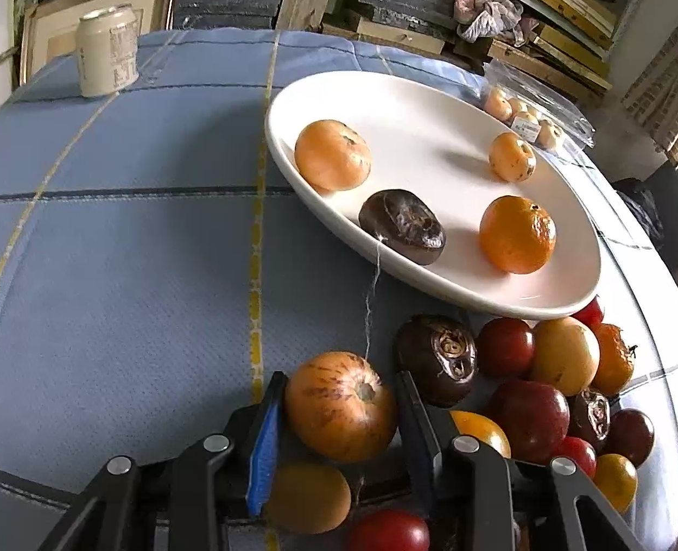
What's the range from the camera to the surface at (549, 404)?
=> 108 millimeters
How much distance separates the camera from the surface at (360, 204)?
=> 191 millimeters
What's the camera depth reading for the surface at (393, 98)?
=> 276 millimeters
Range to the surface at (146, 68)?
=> 280 millimeters
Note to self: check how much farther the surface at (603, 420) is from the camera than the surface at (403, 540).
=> 47 millimeters
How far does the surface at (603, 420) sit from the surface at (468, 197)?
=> 179 millimeters
